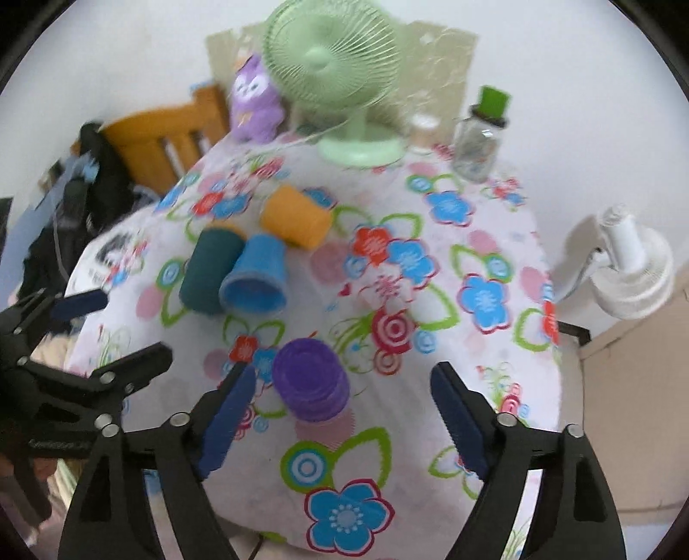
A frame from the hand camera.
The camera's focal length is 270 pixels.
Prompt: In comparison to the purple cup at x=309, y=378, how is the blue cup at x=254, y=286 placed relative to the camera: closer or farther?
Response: farther

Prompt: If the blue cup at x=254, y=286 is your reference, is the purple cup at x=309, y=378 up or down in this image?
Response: down

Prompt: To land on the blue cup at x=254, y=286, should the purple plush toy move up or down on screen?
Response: down

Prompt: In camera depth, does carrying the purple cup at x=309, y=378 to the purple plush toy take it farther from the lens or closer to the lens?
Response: farther

